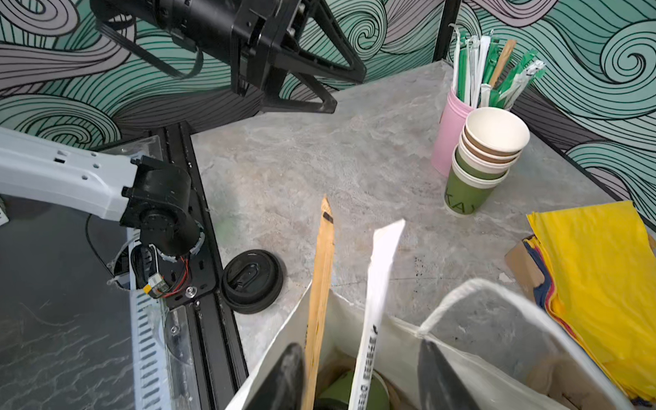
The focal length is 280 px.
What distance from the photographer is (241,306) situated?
1.393ft

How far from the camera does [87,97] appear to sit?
0.592 metres

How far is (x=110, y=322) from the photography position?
435mm

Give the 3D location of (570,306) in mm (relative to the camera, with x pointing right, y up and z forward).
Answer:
(350, -136, 377)

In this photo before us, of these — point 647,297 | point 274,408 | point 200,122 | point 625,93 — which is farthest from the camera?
point 200,122

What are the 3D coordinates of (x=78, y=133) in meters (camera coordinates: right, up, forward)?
(-0.508, 0.138, 0.632)

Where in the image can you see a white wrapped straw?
[381, 277]

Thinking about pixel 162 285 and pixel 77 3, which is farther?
pixel 77 3

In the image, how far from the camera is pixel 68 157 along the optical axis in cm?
32.8

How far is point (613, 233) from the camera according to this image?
0.417 metres

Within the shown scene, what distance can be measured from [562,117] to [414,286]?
510 mm

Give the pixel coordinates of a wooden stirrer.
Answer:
(321, 277)

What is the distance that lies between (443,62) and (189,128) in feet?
2.308

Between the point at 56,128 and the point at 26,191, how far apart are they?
1.265 feet

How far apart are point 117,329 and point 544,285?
607 mm

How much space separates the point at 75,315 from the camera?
0.443 meters

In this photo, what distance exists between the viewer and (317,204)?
1.763 feet

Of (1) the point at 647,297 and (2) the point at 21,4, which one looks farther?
(2) the point at 21,4

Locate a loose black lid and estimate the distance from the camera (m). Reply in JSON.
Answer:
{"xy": [251, 281], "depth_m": 0.430}

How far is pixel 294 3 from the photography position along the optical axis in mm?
206
